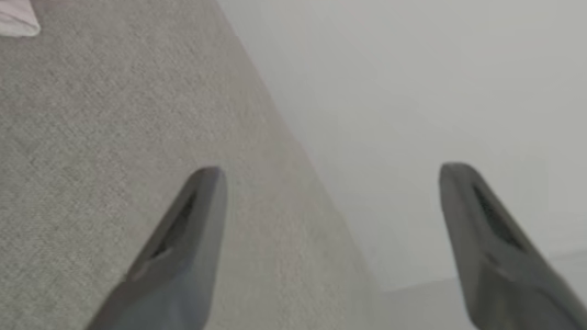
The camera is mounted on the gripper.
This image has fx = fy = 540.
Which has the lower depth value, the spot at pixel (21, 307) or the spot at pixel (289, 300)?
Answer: The spot at pixel (21, 307).
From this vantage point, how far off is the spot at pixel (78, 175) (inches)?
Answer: 9.0 in.
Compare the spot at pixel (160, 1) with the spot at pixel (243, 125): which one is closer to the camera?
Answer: The spot at pixel (160, 1).
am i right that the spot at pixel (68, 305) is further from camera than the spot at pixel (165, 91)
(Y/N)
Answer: N.
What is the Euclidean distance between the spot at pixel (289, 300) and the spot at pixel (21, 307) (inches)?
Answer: 7.6 in.
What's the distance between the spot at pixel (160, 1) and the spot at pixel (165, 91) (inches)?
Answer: 2.6 in.
